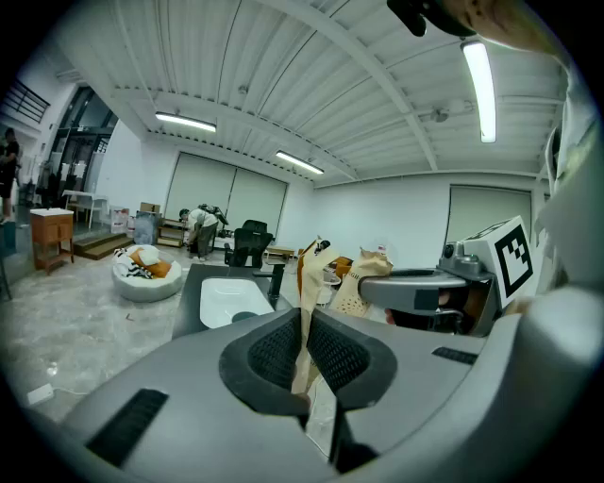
Figure out whether point x=262, y=141 or point x=363, y=124 is nearer the camera.
point x=363, y=124

I'm wondering how far point x=307, y=217 is from point x=249, y=230.
399 centimetres

What's the camera depth reading for point x=249, y=230?
183 centimetres

How far does the camera sit from point x=196, y=242?
318 centimetres

Distance from point x=327, y=148 to point x=196, y=242?
396 centimetres

What depth does the camera see point x=327, y=148 at?
291 centimetres

I want to know how far point x=307, y=217 is from the camera.
563 centimetres

Point x=410, y=224: more than 420 centimetres from the lens or not? Return a boolean.
false

